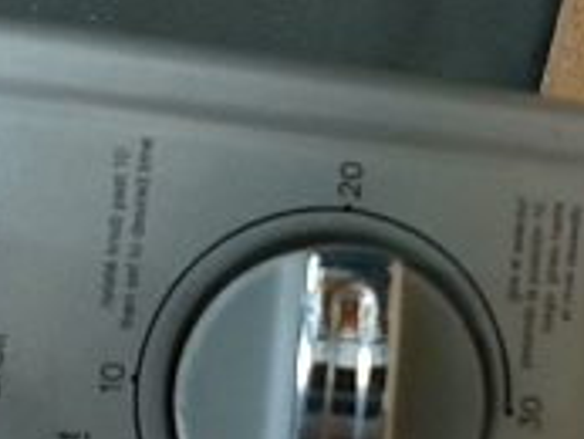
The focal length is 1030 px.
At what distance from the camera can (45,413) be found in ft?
0.39

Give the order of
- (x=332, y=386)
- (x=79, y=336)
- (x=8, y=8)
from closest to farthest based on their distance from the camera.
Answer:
(x=332, y=386) < (x=79, y=336) < (x=8, y=8)

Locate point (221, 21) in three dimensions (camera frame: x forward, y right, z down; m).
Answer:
(0.397, -0.026, -0.074)

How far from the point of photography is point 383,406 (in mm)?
99

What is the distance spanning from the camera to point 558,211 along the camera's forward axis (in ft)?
0.40

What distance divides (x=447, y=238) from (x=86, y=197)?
42 millimetres

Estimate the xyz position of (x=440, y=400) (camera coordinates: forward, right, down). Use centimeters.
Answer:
(11.6, 1.7, 2.1)

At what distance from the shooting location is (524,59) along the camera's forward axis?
1.296 ft

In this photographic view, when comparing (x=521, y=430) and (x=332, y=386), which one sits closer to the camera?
(x=332, y=386)

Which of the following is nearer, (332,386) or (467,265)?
(332,386)

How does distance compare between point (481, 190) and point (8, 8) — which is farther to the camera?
point (8, 8)

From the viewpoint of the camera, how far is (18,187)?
12.0 centimetres

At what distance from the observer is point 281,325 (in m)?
0.11

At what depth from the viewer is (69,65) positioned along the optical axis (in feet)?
0.40

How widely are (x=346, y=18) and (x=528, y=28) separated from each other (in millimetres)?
70

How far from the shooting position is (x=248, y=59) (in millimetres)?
123

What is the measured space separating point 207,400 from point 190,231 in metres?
0.02

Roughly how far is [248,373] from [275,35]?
297 mm

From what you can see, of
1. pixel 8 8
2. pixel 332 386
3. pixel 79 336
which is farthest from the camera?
pixel 8 8

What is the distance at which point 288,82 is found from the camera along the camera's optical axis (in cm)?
12.2

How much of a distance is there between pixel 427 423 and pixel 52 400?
0.04 meters

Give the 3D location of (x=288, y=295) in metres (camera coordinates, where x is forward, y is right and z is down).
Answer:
(0.114, 0.000, 0.008)
